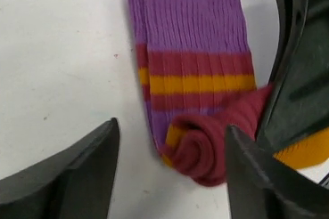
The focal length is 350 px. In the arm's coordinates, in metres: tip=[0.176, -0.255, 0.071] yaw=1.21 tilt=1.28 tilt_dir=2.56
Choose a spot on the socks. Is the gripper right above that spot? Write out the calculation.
Socks: pixel (191, 52)
Where the gripper would land: (110, 147)
Error right in the picture ≈ 0.038 m
Error up in the picture ≈ 0.060 m
Picture right, in the arm's axes = (cos(yaw), sin(yaw)) = (cos(1.21), sin(1.21)) = (0.353, 0.936)
Picture up, in the arm's axes = (-sin(yaw), cos(yaw)) = (-0.936, 0.353)
Move = error right × picture right + error up × picture up = 0.038 × (0.353, 0.936) + 0.060 × (-0.936, 0.353) = (-0.043, 0.057) m
New position = tip + move = (0.176, -0.255) + (-0.043, 0.057) = (0.133, -0.198) m
Distance to move = √((-0.043)² + 0.057²) = 0.071 m
Lined up (within 0.02 m)? 0.071 ≥ 0.02, so no
